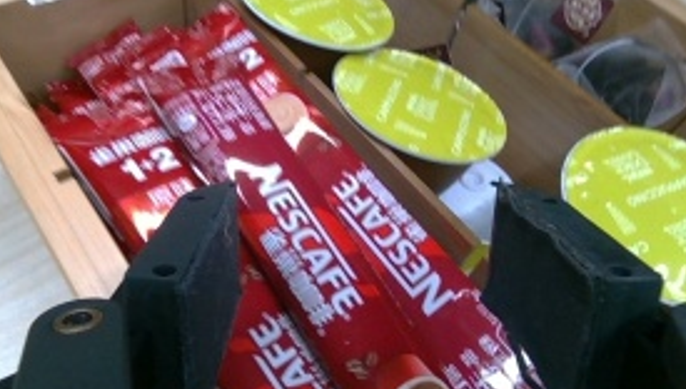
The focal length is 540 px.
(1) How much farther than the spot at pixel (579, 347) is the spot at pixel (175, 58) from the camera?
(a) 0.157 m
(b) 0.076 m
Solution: (b)
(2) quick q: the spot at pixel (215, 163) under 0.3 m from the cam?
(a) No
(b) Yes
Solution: (b)
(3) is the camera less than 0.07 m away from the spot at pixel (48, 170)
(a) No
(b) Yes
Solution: (a)
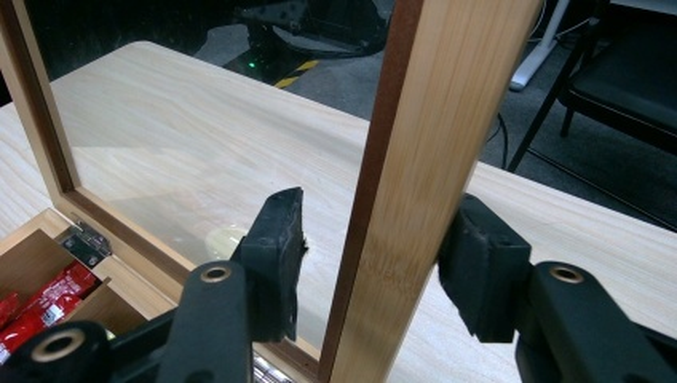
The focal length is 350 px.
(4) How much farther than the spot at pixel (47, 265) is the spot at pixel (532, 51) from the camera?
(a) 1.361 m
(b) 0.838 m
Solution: (a)
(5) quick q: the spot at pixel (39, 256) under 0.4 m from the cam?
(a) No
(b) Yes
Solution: (b)
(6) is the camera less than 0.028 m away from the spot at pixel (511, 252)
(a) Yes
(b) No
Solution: (b)
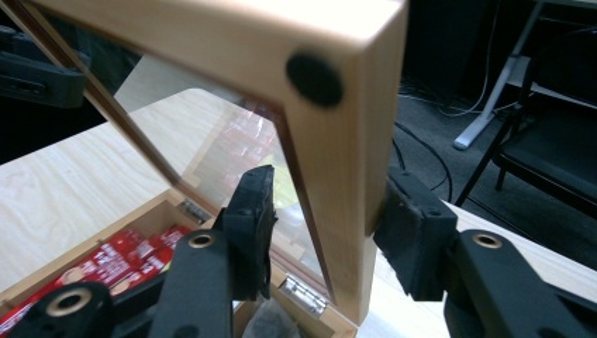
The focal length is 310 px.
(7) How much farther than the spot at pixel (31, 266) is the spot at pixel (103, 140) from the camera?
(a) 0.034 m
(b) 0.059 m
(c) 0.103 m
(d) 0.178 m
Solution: (d)
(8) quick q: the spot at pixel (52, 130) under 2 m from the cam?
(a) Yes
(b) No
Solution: (a)
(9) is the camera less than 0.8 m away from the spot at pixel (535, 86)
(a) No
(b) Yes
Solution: (a)
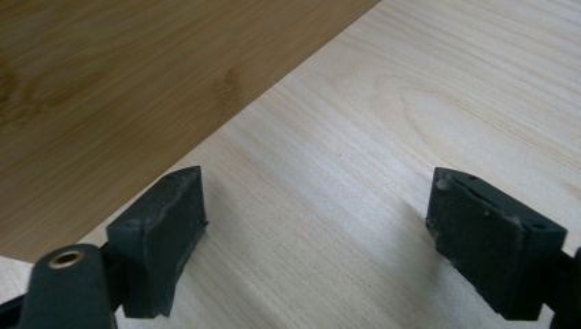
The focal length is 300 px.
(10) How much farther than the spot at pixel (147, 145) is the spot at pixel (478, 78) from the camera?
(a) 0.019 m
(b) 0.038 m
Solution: (b)
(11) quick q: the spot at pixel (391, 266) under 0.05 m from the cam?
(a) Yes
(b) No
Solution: (b)
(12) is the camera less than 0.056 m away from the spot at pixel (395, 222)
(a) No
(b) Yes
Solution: (a)
